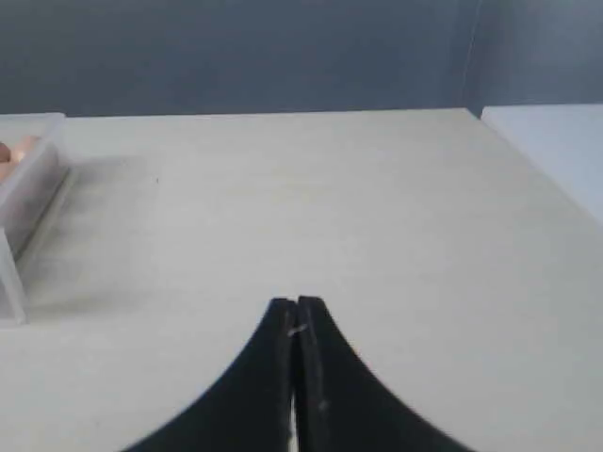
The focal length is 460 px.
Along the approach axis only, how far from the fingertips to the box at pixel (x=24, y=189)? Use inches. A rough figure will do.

12 in

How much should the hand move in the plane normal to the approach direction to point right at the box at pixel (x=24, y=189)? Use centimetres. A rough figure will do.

left by 24 cm, down by 6 cm

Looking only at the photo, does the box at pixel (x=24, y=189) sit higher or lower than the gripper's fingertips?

higher

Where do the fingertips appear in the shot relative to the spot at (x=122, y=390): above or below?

above

